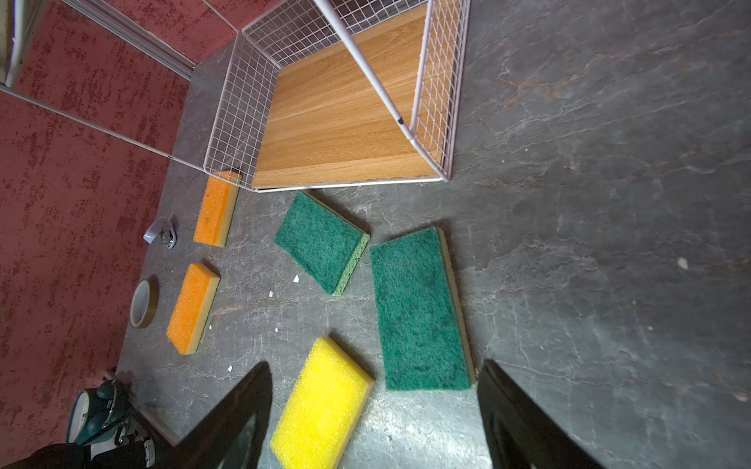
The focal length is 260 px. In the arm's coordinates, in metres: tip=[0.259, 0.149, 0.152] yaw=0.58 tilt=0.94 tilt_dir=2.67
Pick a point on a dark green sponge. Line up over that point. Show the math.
Dark green sponge: at (421, 321)
Where the gripper would land: (464, 346)
Error right in the image ≈ -0.032 m
Error up in the image ≈ 0.016 m
Image right, in the arm's axes = (cos(yaw), sin(yaw)) = (cos(0.58), sin(0.58)) = (0.836, 0.548)
Image up, in the arm's axes = (-sin(yaw), cos(yaw)) = (-0.548, 0.836)
Move = error right · image right + error up · image up = -0.032 · (0.836, 0.548) + 0.016 · (-0.548, 0.836) = (-0.036, -0.004) m
New position = tip + move = (0.259, 0.149) + (-0.036, -0.004) = (0.223, 0.145) m
Length of the move = √((-0.036)² + (-0.004)²) = 0.036 m
Lined up before moving (within 0.02 m)? 0.036 ≥ 0.02, so no
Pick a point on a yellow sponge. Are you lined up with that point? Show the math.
Yellow sponge: at (327, 401)
Where the gripper would land: (464, 346)
Error right in the image ≈ -0.131 m
Error up in the image ≈ -0.050 m
Image right, in the arm's axes = (cos(yaw), sin(yaw)) = (cos(0.58), sin(0.58)) = (0.836, 0.548)
Image up, in the arm's axes = (-sin(yaw), cos(yaw)) = (-0.548, 0.836)
Move = error right · image right + error up · image up = -0.131 · (0.836, 0.548) + (-0.050) · (-0.548, 0.836) = (-0.082, -0.114) m
New position = tip + move = (0.259, 0.149) + (-0.082, -0.114) = (0.177, 0.035) m
Length of the move = √((-0.082)² + (-0.114)²) = 0.140 m
Lined up (within 0.02 m)? 0.140 ≥ 0.02, so no
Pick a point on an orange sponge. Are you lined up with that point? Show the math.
Orange sponge: at (220, 196)
Where the gripper would land: (464, 346)
Error right in the image ≈ -0.366 m
Error up in the image ≈ 0.198 m
Image right, in the arm's axes = (cos(yaw), sin(yaw)) = (cos(0.58), sin(0.58)) = (0.836, 0.548)
Image up, in the arm's axes = (-sin(yaw), cos(yaw)) = (-0.548, 0.836)
Move = error right · image right + error up · image up = -0.366 · (0.836, 0.548) + 0.198 · (-0.548, 0.836) = (-0.414, -0.035) m
New position = tip + move = (0.259, 0.149) + (-0.414, -0.035) = (-0.155, 0.114) m
Length of the move = √((-0.414)² + (-0.035)²) = 0.415 m
Lined up (within 0.02 m)? 0.415 ≥ 0.02, so no
